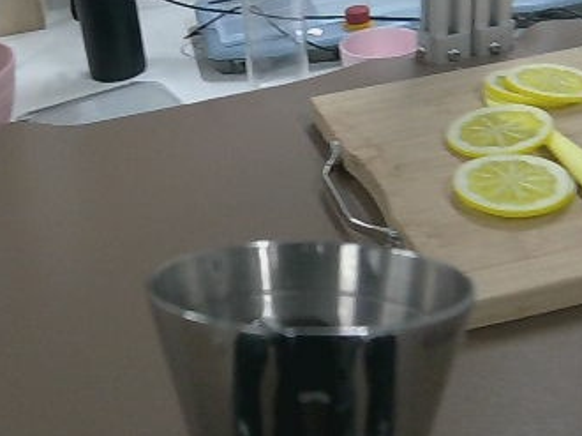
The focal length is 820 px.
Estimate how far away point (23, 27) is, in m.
1.179
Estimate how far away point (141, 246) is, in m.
0.462
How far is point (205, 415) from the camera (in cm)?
11.5
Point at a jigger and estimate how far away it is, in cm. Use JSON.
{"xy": [309, 352], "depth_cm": 10.8}
